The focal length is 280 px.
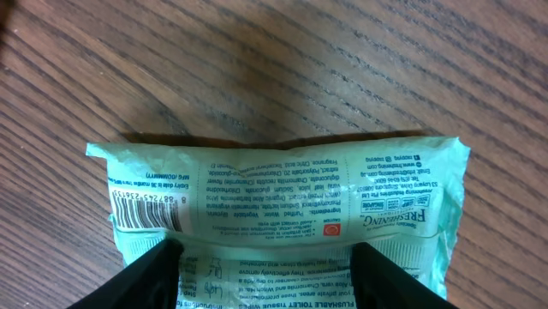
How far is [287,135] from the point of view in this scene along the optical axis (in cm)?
10.8

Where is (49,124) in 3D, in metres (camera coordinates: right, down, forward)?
(-0.088, -0.012, 0.108)

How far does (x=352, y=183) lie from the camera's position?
8.2 centimetres

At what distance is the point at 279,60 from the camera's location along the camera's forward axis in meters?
0.102

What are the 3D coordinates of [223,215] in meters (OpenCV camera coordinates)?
(-0.014, 0.018, 0.083)

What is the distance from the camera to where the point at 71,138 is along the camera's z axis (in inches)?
4.30

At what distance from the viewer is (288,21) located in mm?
99

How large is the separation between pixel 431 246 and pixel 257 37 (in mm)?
91

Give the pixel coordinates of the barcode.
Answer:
(129, 218)

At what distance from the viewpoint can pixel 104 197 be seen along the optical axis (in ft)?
0.375

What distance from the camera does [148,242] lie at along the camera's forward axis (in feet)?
0.293

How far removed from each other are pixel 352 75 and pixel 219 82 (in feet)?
0.163

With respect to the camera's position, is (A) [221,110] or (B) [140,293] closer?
(B) [140,293]

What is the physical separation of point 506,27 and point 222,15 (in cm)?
10.2

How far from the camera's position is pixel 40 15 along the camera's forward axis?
10.0 cm

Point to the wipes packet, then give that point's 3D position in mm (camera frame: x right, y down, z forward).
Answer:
[282, 184], at (3, 9, 83)

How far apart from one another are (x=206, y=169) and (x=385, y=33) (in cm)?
7.9

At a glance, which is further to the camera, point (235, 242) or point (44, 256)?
point (44, 256)

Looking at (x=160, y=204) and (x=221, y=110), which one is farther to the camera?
(x=221, y=110)
